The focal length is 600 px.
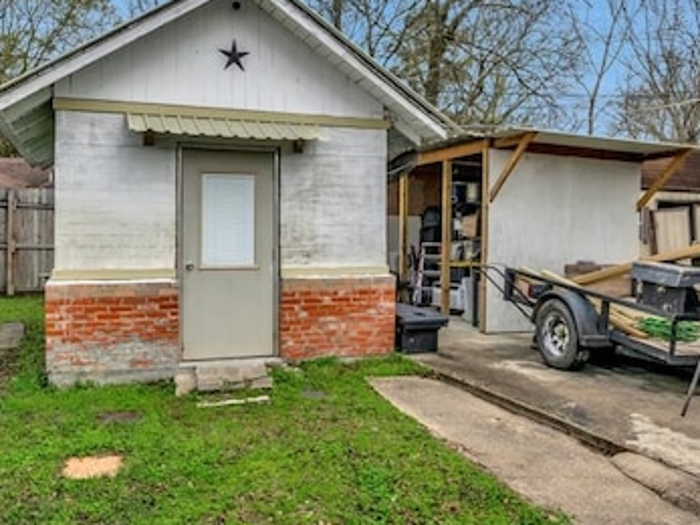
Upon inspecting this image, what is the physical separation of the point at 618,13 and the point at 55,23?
709 inches

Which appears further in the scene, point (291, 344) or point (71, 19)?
point (71, 19)

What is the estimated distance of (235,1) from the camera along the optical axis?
6.17 m

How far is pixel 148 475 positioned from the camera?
3921 mm

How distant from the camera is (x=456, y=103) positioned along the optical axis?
1577 centimetres

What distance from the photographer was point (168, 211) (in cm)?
607

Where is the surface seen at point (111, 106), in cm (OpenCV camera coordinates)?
(-244, -160, 577)

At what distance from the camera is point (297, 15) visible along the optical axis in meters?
6.21

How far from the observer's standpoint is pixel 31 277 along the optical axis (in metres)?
12.1

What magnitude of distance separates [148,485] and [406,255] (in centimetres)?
828

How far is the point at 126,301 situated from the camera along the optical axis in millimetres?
5905

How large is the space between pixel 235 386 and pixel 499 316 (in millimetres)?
4656

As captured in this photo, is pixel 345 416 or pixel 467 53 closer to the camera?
pixel 345 416

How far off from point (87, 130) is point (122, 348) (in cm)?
224

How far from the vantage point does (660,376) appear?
6.96 m

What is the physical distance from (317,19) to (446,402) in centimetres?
407

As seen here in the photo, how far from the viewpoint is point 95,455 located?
4.24 meters

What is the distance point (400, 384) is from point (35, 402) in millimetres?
3525

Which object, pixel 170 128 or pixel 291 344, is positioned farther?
pixel 291 344

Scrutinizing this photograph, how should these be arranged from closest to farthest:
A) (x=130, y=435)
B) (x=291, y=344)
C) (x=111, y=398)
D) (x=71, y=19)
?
1. (x=130, y=435)
2. (x=111, y=398)
3. (x=291, y=344)
4. (x=71, y=19)

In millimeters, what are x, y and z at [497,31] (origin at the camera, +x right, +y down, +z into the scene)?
(3629, -5873, 15325)

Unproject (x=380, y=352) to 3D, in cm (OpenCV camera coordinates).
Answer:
(31, 103, 726)

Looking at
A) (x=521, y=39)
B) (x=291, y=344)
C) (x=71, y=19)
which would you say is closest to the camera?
(x=291, y=344)
